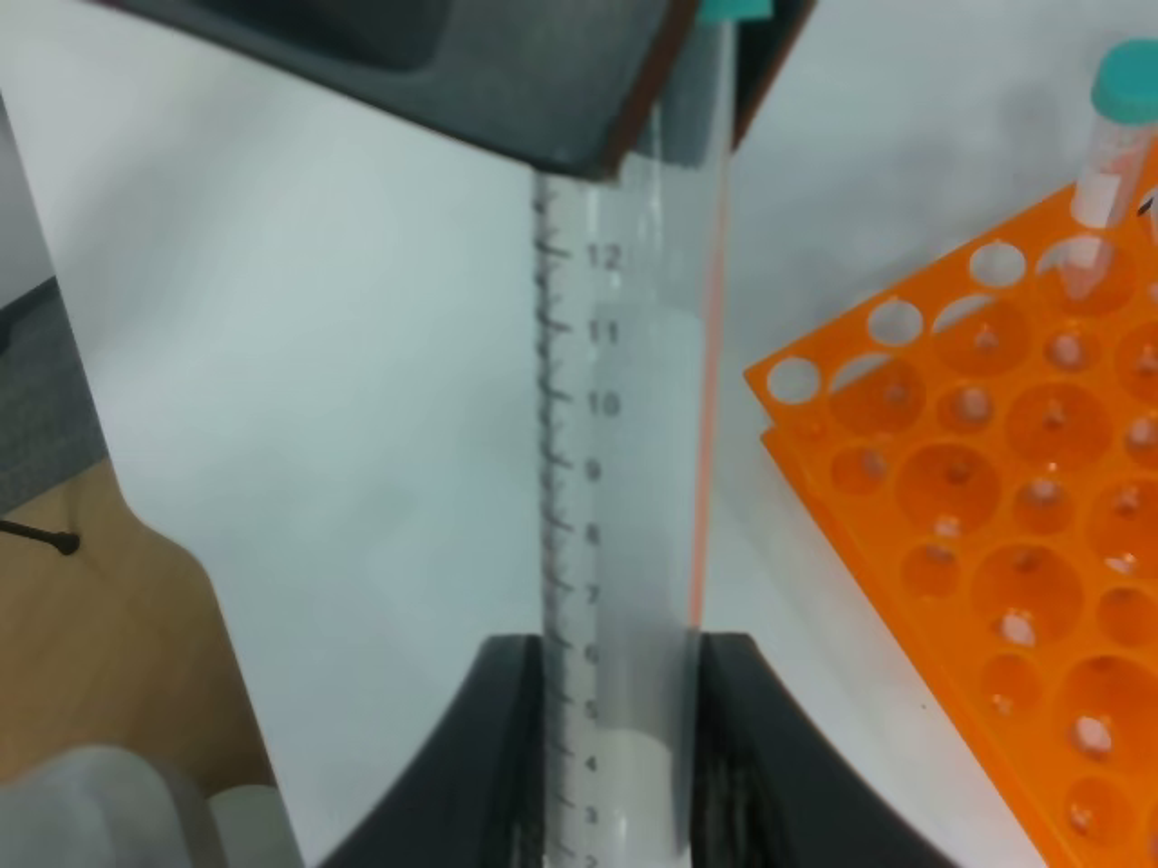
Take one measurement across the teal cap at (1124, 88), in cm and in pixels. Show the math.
True span ≈ 2.2 cm
Edge pixels: (1124, 42), (1124, 123)
Span in pixels = 123 - 42 = 81 px
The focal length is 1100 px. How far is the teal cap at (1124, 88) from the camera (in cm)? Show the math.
Depth = focal length * true span / span in pixels = 1100 * 2.2 / 81 = 29.9 cm
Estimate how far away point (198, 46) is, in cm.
56.2
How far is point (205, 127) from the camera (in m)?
0.537
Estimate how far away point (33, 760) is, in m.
1.253
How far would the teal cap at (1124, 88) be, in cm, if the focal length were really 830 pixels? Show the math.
Depth = focal length * true span / span in pixels = 830 * 2.2 / 81 = 22.5 cm
